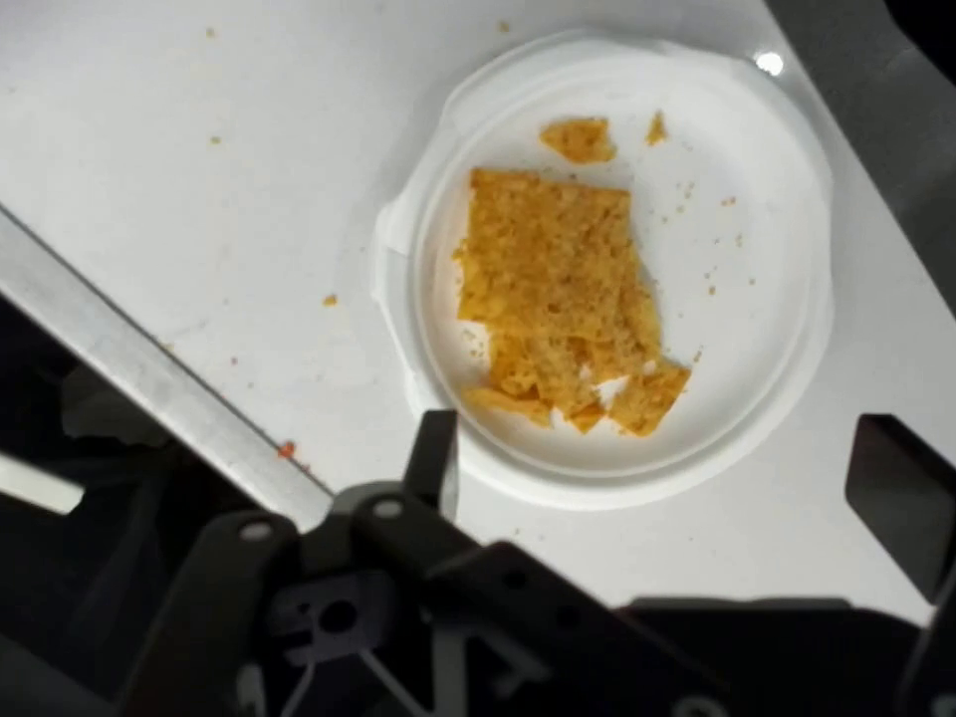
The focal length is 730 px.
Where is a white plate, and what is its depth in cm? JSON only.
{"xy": [728, 185], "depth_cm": 23.5}
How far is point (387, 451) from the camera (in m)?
0.24
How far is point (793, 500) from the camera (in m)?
0.28
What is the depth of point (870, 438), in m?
0.15
